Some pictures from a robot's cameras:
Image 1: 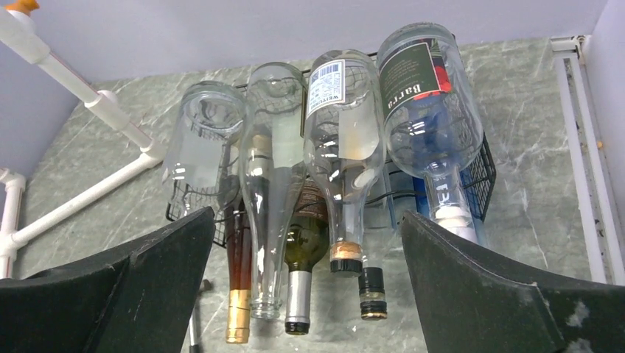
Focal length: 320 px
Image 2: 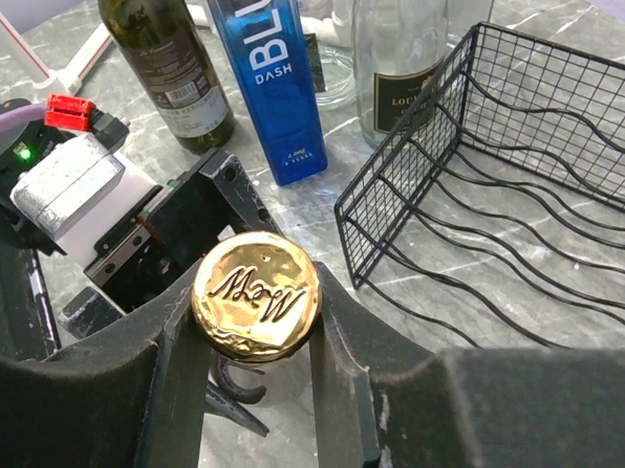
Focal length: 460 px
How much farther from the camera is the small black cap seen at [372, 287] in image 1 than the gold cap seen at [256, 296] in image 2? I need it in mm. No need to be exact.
249 millimetres
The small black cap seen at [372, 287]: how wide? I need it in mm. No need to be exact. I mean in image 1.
27 millimetres
